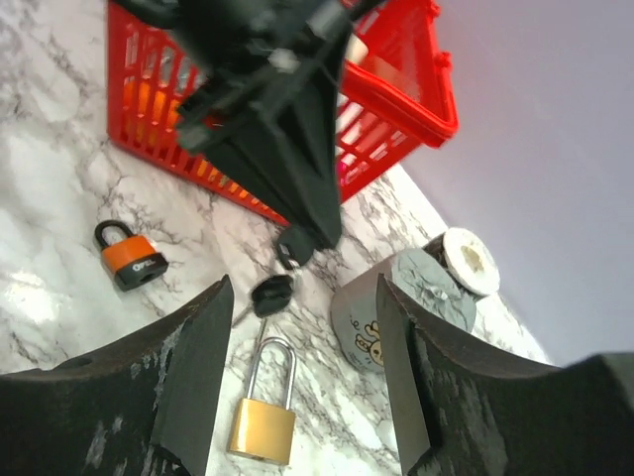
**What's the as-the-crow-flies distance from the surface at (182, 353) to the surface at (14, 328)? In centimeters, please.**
29.2 cm

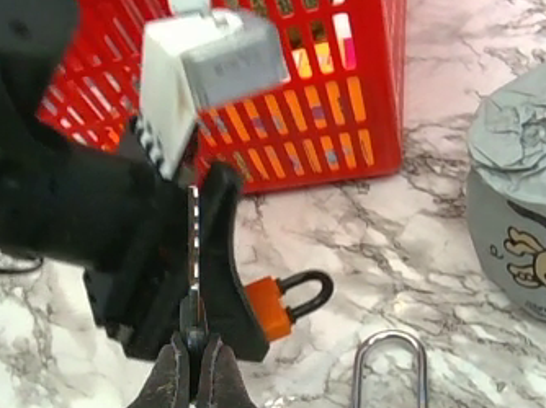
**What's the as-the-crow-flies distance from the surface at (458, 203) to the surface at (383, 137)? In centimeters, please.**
7.4 cm

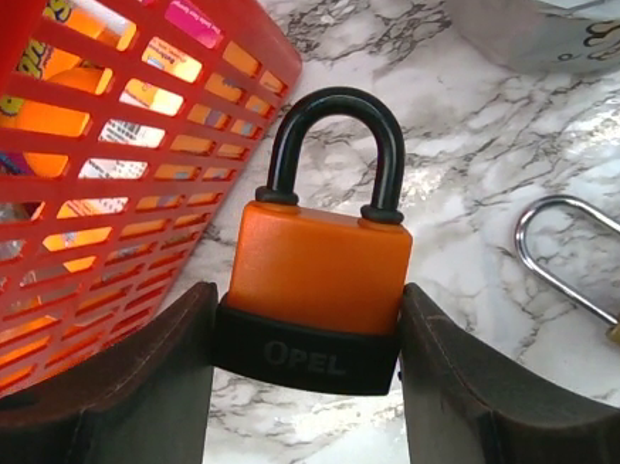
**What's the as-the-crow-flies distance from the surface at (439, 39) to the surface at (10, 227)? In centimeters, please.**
23.3 cm

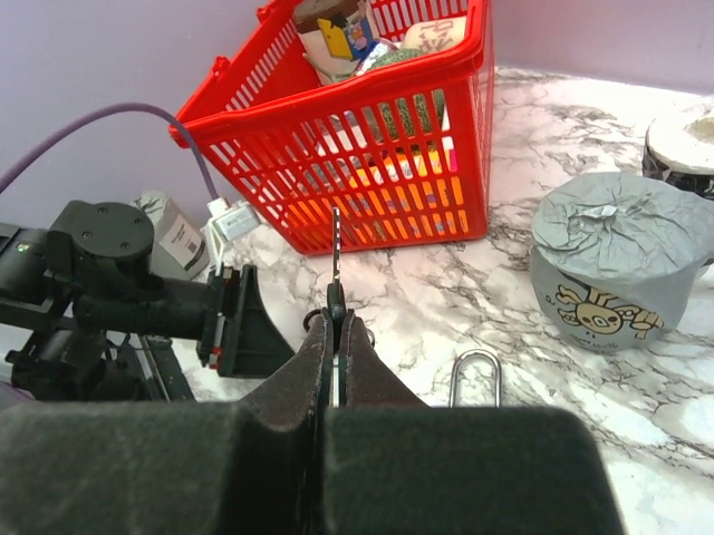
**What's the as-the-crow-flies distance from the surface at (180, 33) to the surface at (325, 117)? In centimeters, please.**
41.1 cm

